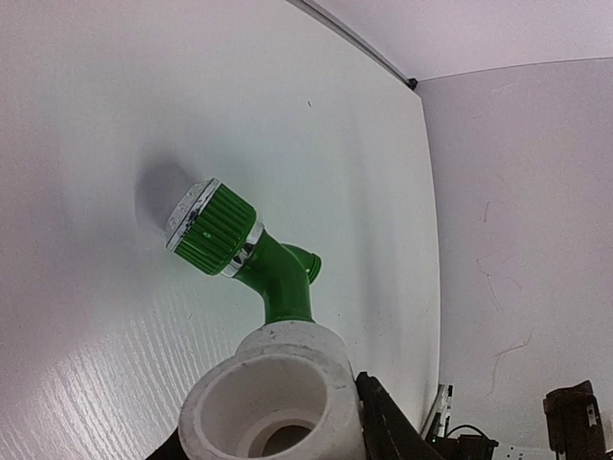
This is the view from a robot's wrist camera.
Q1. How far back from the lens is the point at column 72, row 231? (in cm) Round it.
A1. 11

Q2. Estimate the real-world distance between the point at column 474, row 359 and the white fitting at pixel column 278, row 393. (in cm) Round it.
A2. 78

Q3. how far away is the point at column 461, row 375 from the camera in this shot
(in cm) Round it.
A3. 69

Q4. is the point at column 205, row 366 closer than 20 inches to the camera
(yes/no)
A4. Yes

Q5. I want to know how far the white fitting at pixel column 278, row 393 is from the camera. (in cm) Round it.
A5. 8

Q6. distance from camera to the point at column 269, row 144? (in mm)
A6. 218

